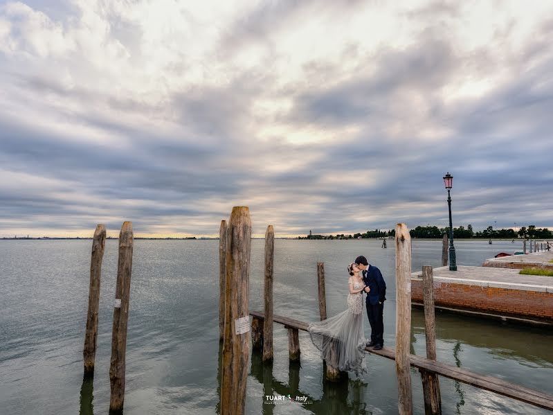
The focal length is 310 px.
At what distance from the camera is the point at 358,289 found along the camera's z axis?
24.1 ft

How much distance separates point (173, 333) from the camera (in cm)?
1374

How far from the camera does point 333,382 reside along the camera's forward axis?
797 cm

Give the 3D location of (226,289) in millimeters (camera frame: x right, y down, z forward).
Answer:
(-697, 1165, 4392)

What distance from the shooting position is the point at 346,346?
7.25m

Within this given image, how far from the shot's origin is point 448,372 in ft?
18.9

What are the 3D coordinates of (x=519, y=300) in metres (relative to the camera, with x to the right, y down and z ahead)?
(9.42, 3.62, 11.58)

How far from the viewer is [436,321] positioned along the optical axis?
42.9 ft

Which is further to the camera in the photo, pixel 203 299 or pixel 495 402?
pixel 203 299

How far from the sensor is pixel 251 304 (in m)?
19.5

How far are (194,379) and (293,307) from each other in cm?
1024

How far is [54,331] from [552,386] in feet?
60.7

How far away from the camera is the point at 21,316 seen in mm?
17503

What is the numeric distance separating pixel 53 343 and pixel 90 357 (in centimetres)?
564

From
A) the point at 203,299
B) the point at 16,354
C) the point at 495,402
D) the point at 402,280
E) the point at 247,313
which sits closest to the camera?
the point at 247,313

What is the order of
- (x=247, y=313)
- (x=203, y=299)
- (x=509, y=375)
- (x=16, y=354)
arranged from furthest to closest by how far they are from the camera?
(x=203, y=299) → (x=16, y=354) → (x=509, y=375) → (x=247, y=313)

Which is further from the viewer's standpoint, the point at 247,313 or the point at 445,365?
the point at 445,365

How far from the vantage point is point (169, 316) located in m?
16.9

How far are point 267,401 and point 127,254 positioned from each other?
16.3ft

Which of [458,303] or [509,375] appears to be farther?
[458,303]

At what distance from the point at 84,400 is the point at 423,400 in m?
8.32

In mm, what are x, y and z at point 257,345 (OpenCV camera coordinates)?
(-652, 4776, 10672)

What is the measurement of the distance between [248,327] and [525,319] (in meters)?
12.5
